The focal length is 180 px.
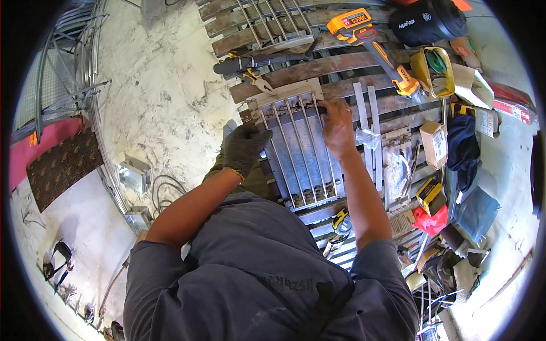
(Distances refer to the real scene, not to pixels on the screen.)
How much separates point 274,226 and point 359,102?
1.336 ft

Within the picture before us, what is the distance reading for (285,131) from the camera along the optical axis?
18.56 inches

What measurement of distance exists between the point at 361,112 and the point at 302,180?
277 millimetres

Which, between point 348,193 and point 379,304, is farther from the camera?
point 348,193

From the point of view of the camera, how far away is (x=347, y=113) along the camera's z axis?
393 millimetres

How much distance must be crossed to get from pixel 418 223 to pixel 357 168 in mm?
580

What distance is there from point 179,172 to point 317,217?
1369mm

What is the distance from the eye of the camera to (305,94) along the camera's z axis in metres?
0.425

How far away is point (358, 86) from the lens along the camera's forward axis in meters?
0.417

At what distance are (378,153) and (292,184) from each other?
302 mm

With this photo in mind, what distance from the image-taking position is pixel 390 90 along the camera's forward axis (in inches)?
16.28

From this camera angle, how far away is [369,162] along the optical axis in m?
0.514

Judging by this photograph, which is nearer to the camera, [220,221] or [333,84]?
[220,221]

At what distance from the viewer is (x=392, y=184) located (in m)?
0.547

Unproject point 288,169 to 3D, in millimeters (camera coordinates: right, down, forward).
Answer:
(32, -15, 519)

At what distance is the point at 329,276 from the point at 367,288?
0.225ft

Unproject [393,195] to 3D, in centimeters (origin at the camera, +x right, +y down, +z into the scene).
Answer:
(45.3, 8.2, 57.0)

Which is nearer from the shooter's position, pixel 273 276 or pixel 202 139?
pixel 273 276

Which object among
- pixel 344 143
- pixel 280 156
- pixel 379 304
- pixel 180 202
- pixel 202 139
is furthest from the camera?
pixel 202 139

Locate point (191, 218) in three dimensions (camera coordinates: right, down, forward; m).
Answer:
(-0.181, 0.093, 0.331)

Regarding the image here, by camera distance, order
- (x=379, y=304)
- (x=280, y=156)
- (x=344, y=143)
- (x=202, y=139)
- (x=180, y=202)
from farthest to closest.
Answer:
(x=202, y=139) → (x=280, y=156) → (x=344, y=143) → (x=180, y=202) → (x=379, y=304)

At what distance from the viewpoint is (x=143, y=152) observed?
1.366m

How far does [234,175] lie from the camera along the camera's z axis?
1.244ft
